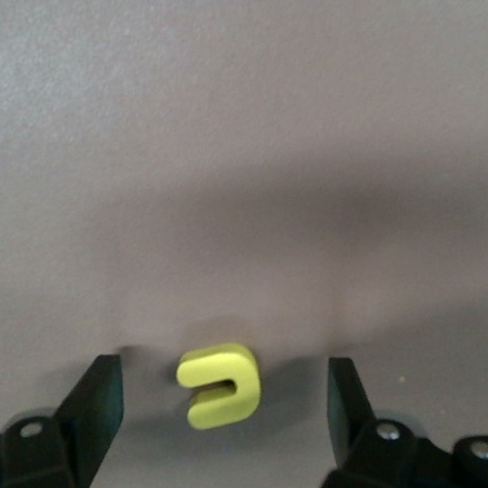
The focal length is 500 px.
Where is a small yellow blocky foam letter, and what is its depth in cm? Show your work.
Location: (225, 367)
Edges: (210, 346), (229, 422)
Apparent size = sqrt((229 - 210)^2 + (422 - 346)^2) = 78 px
Physical size: about 2.5 cm
Depth = focal length * physical size / apparent size = 500 * 2.5 / 78 = 16.0 cm
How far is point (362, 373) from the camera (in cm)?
16.5
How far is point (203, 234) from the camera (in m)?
0.16
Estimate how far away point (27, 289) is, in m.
0.16
